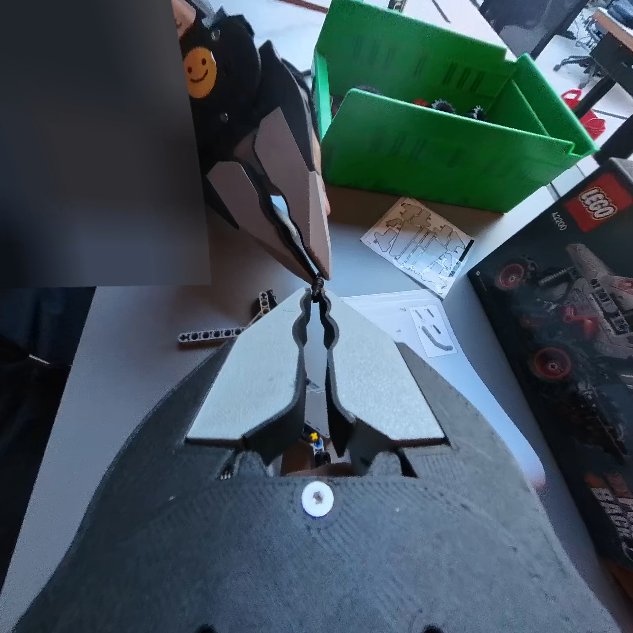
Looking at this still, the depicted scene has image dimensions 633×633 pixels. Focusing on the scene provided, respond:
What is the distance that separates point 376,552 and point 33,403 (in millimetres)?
295

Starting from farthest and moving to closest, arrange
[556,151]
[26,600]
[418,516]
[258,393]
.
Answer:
[556,151], [26,600], [258,393], [418,516]

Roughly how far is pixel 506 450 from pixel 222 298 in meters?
0.216

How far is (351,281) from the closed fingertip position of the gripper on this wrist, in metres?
0.124

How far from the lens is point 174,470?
0.189 feet

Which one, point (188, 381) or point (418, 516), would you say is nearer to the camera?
point (418, 516)

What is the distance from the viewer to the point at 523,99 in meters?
0.364

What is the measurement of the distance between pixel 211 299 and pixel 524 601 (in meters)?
0.232

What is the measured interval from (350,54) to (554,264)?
0.370m

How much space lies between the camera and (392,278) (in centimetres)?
28.1

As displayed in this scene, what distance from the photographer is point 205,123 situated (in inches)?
6.45

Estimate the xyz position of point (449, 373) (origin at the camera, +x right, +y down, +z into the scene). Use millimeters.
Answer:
(121, 51, 242)

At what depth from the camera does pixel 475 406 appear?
222mm

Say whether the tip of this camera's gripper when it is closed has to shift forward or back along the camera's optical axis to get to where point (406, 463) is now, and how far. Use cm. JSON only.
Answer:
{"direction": "back", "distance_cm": 9.3}

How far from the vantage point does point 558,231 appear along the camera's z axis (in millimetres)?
216

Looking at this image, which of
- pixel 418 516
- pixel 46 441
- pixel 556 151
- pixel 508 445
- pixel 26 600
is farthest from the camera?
pixel 556 151

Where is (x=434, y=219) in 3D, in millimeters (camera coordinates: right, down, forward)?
(150, -123, 337)

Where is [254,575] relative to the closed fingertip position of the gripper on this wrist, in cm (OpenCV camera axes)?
(-0.9, 5.4, -11.2)

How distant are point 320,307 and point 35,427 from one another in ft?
0.864

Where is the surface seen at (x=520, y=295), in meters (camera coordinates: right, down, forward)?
(0.192, -0.020, 0.249)

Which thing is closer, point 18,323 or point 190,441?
point 190,441

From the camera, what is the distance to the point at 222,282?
238 millimetres

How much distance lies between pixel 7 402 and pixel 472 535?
305mm

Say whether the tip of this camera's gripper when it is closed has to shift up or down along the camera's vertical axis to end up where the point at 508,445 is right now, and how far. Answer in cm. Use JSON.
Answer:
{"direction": "down", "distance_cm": 11.2}

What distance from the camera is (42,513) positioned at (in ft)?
0.495

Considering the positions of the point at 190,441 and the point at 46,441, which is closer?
the point at 190,441

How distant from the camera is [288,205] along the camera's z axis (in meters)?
0.163
